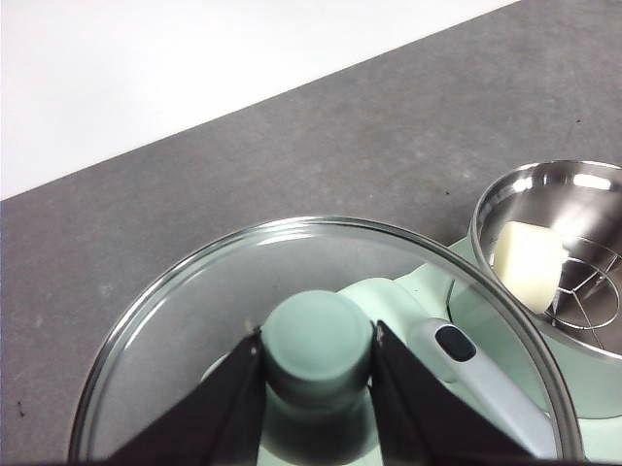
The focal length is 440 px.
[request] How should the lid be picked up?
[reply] Grip it firmly by the green knob on top and keep it level.
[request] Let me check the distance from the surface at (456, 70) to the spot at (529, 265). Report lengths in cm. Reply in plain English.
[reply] The Euclidean distance from the surface at (456, 70) to the spot at (529, 265) measures 44.9 centimeters.
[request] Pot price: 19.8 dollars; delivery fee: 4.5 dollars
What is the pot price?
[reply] 19.8 dollars
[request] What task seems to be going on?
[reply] The gripper seems to be moving a clear lid by its knob, either onto or off a pot.
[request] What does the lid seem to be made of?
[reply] It seems to be clear glass with a metal rim.
